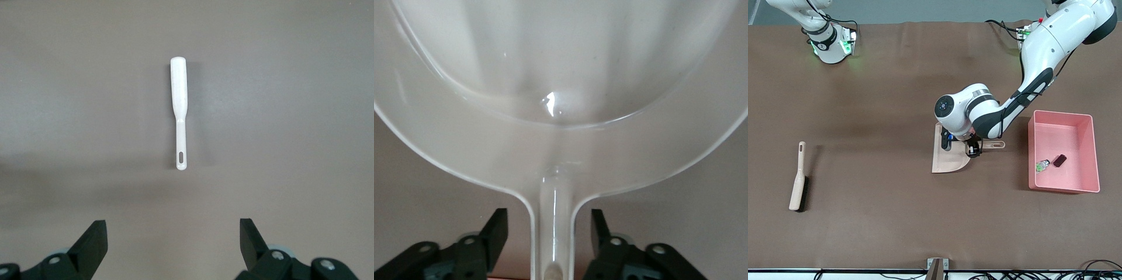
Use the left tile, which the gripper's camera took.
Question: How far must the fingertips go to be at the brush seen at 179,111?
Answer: 41.5 centimeters in a straight line.

